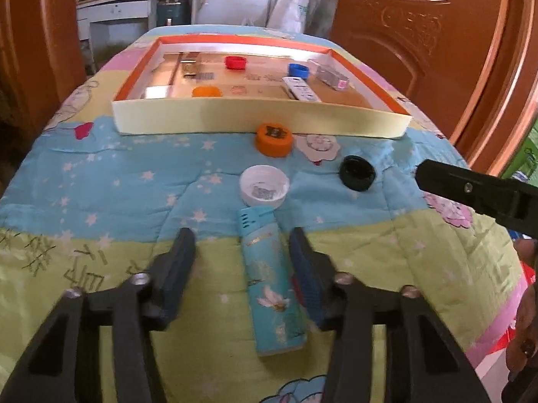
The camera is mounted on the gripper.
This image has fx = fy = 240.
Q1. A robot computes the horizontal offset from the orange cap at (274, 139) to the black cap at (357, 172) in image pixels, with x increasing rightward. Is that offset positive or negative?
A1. positive

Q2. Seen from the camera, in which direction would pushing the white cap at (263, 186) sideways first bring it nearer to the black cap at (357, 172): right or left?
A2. right

